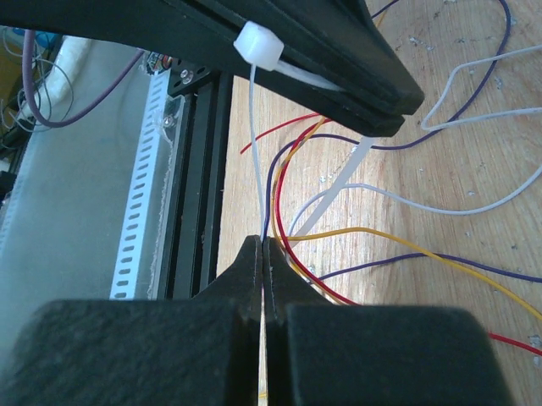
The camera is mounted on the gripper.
Q1. Camera-to-spot at 332,156 range?
A1. 224 millimetres

Q2. Camera-to-spot at 423,266 range?
A2. 171 millimetres

Q3. Camera-to-spot at 358,81 range?
A3. 77 millimetres

